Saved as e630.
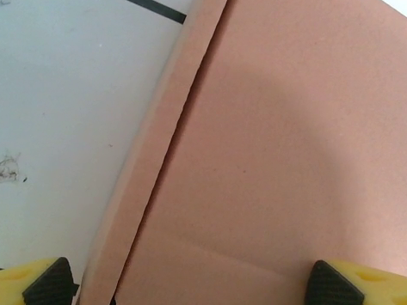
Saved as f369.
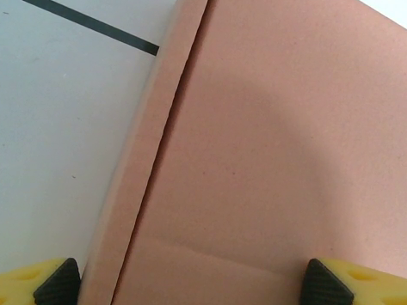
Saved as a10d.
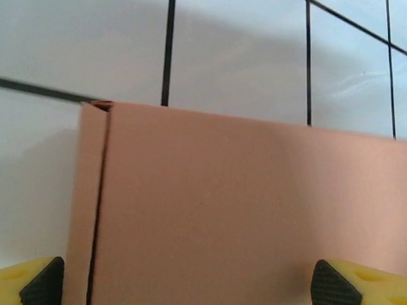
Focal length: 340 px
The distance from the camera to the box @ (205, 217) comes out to 9.2 centimeters.
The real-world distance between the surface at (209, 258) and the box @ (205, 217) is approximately 1.1 centimeters.
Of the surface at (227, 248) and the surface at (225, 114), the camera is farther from the surface at (225, 114).
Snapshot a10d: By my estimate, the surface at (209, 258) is 9.3 centimeters from the camera.
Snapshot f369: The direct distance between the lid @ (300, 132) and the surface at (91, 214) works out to 6.8 centimeters.
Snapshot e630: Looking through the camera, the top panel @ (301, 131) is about 8.6 centimeters away.
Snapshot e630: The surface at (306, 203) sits 8.7 centimeters from the camera.
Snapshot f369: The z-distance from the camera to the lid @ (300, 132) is 8.7 centimeters.
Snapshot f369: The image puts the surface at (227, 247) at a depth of 8.2 centimeters.
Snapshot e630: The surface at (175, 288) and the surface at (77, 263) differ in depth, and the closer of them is the surface at (175, 288).
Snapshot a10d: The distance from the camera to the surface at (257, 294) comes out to 10.0 centimeters.
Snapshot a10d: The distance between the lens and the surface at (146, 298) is 8.6 centimeters.
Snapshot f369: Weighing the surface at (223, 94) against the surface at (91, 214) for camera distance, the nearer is the surface at (223, 94).
